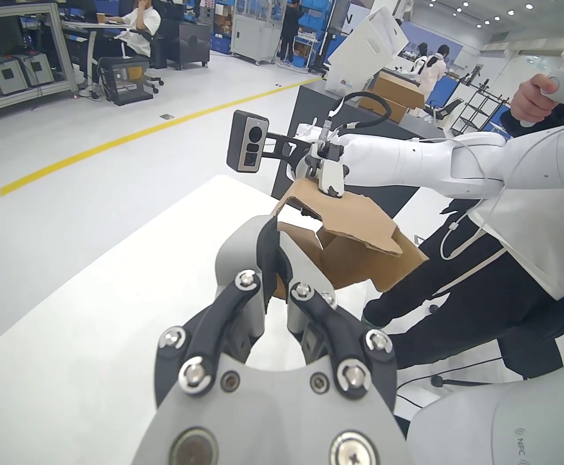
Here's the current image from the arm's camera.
Which one is more distant from the lens: pixel x=169, y=66 or pixel x=84, y=226?
Pixel x=169, y=66.
How far from the camera would you say pixel x=460, y=124 is (cm)?
509 centimeters.
checking depth order, pixel x=194, y=53 or pixel x=86, y=86 nearer the camera?
Pixel x=86, y=86.
Which is farther away in this picture, pixel x=311, y=41 or pixel x=374, y=319?
Pixel x=311, y=41.
How far is it from pixel x=169, y=66 over to pixel x=86, y=86 (cm)?
186 centimeters.
